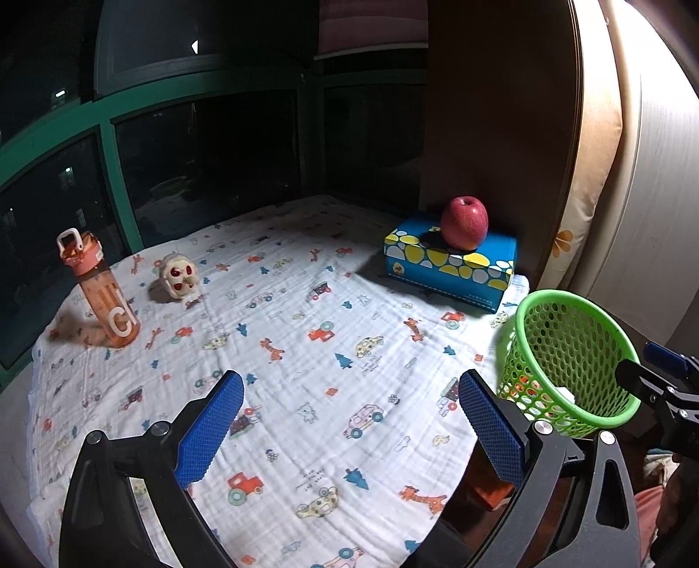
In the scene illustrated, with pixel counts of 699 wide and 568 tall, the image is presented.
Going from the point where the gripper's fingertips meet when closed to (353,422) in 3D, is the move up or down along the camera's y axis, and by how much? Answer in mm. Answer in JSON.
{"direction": "down", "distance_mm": 109}

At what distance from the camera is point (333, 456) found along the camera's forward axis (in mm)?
253

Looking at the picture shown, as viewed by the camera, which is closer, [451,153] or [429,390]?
[429,390]

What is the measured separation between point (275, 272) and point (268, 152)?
1.464 feet

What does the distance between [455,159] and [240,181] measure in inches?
23.02

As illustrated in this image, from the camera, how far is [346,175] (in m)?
0.830

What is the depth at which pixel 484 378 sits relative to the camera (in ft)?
1.021

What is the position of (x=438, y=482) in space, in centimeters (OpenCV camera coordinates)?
(9.2, 19.0, 21.6)

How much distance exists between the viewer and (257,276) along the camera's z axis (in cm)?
52.3

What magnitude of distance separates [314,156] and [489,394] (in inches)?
36.38

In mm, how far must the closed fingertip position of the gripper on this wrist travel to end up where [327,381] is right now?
217

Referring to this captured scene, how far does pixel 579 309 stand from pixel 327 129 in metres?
0.875

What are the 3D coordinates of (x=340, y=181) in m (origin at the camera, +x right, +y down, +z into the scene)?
(-0.030, -0.393, 0.861)

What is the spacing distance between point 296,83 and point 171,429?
90.4 cm

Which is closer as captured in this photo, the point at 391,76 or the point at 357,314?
the point at 357,314

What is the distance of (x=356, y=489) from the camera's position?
219mm

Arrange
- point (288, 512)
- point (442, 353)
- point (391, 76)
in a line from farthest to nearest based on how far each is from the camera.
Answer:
point (391, 76)
point (442, 353)
point (288, 512)

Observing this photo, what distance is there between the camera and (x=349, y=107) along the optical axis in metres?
0.679

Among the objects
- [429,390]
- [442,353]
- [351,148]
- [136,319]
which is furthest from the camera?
[351,148]

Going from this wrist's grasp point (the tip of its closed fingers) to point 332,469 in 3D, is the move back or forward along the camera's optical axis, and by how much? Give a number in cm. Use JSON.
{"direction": "forward", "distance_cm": 10.9}

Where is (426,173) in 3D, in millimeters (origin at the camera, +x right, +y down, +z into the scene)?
(167, -265, 519)

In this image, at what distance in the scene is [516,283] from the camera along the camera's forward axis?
0.459 m

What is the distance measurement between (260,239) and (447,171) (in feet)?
1.559

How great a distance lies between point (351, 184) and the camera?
83.5 centimetres

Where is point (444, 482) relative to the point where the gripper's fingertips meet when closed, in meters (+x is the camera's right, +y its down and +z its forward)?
(0.099, 0.155, 0.085)

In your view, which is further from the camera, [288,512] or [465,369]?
[465,369]

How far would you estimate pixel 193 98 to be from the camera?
17.52 inches
